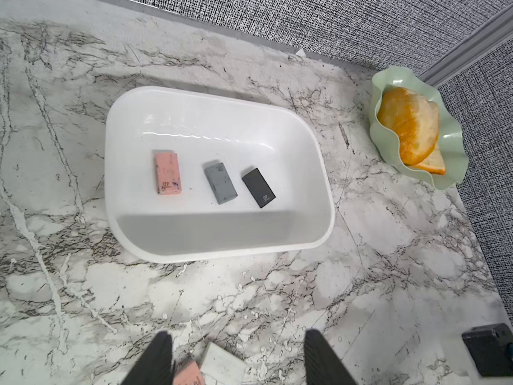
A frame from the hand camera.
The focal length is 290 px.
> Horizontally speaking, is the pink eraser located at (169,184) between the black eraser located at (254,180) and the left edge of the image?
Yes.
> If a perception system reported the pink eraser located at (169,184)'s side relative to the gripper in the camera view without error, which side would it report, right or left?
Left.
